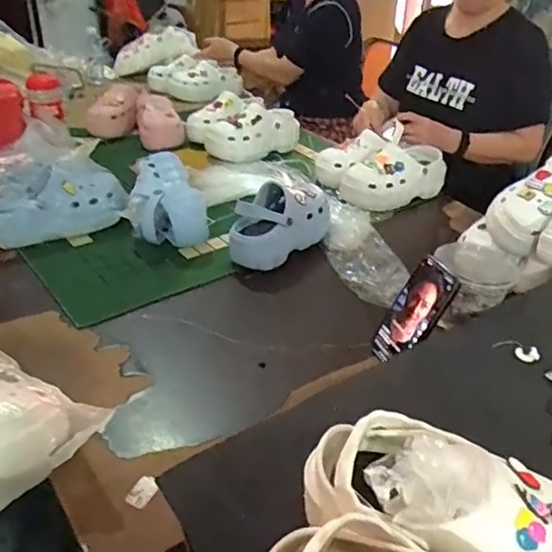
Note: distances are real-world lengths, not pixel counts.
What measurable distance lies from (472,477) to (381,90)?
136.4 centimetres

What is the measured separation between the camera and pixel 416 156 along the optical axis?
49.22 inches

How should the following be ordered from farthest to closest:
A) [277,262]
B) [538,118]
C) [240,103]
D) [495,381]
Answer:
[240,103], [538,118], [277,262], [495,381]

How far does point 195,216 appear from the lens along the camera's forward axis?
1.022 m

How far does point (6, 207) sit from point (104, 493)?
0.544 m

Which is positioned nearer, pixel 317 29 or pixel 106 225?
pixel 106 225

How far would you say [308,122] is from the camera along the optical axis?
2.042 meters

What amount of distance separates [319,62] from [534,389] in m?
1.602

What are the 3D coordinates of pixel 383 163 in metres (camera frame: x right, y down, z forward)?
(0.226, -0.237, 1.189)

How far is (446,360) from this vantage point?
0.656 metres

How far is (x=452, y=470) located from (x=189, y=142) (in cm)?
121.7

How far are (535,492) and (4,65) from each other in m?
1.799

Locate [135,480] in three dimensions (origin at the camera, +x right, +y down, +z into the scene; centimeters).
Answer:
(-15.7, 22.8, 63.2)

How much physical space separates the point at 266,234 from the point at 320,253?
0.127 metres

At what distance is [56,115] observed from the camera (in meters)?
1.459

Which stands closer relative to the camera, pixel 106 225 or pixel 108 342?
pixel 108 342

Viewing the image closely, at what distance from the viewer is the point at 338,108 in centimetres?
203.9

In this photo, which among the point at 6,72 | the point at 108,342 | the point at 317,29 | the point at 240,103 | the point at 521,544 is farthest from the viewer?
the point at 317,29

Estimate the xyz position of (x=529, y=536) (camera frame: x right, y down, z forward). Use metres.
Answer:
(0.167, 0.171, 0.372)

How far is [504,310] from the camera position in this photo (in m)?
0.764

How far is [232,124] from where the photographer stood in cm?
136.6

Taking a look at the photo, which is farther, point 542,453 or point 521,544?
point 542,453

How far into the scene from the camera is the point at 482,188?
4.628 feet
